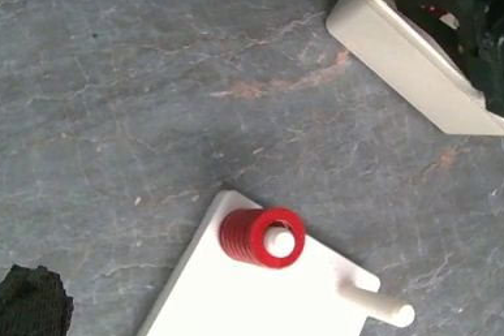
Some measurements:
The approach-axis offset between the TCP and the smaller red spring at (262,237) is 0.131 m.
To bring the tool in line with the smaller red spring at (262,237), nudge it left.
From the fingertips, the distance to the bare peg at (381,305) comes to 0.206 m.
